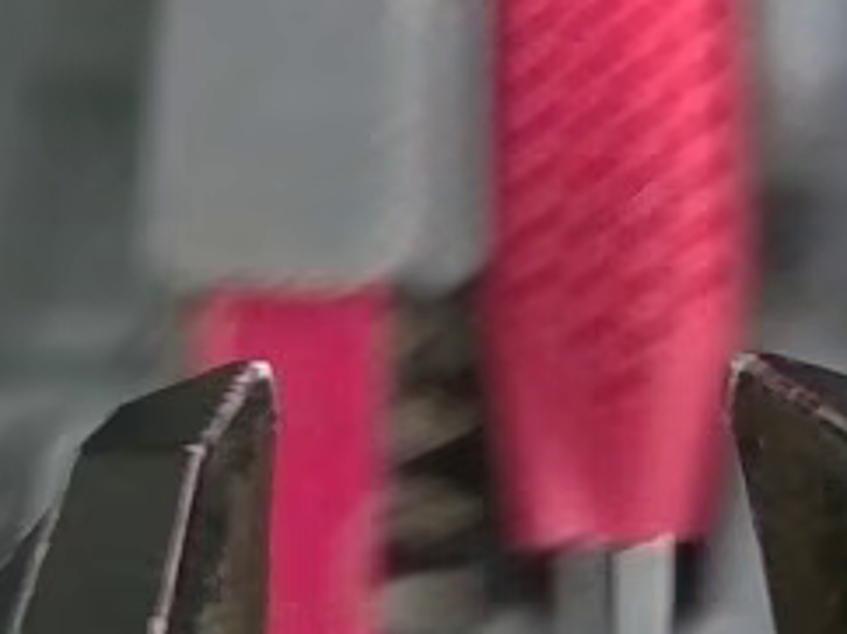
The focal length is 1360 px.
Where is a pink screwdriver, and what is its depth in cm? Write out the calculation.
Pixel: (624, 225)
Endpoints: (488, 320), (740, 320)
Size in the image = 740 - 488 = 252 px
True size ≈ 2.0 cm
Distance = focal length · true size / size in the image = 1360 · 2.0 / 252 = 10.8 cm
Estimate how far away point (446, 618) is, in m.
0.105
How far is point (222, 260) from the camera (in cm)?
10.4
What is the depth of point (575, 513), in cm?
10.4
